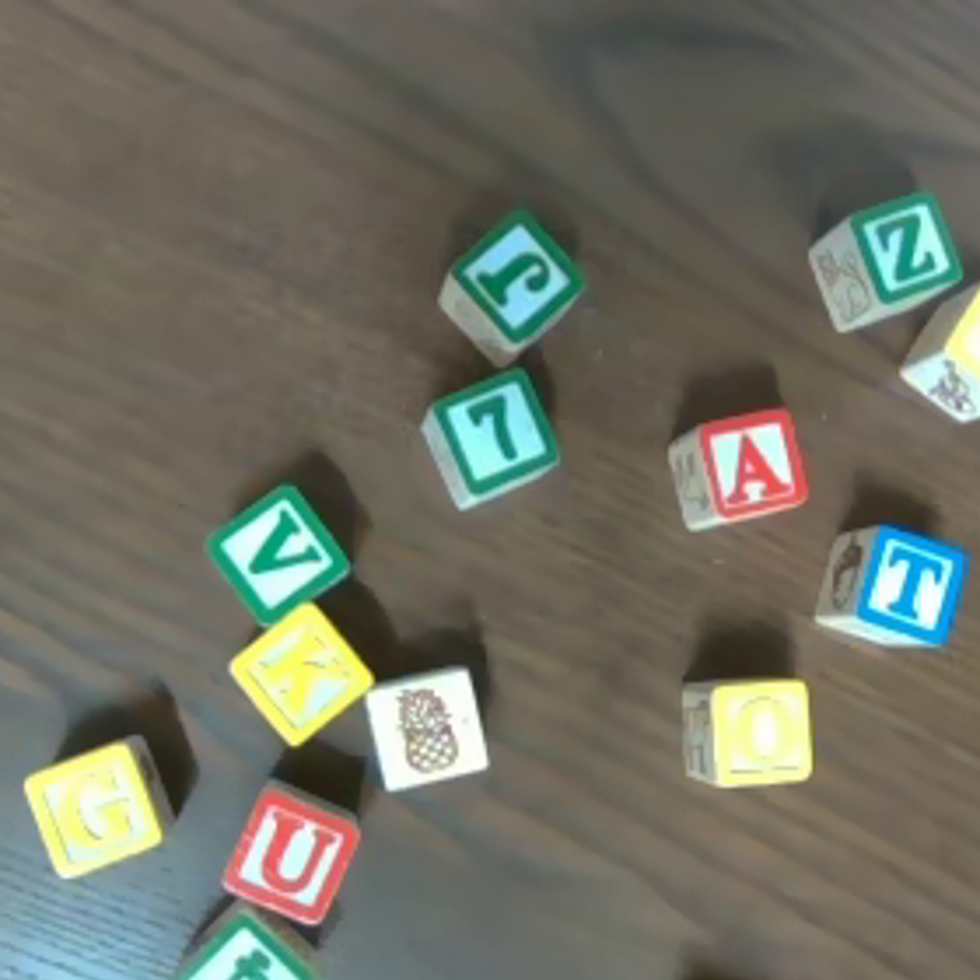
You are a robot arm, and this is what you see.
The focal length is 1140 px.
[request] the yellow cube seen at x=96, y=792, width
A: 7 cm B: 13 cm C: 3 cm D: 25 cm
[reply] C
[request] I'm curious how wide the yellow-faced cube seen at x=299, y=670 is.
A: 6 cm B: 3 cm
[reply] B
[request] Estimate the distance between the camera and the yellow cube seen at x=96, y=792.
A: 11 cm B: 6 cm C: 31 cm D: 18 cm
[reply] C
